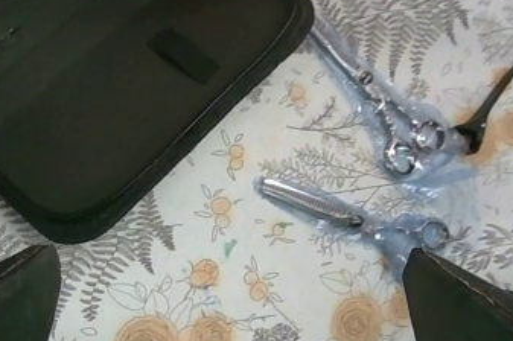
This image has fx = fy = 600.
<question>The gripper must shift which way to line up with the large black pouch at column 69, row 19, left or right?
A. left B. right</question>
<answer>A</answer>
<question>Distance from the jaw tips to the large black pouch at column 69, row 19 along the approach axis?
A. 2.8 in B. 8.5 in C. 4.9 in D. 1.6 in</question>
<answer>B</answer>
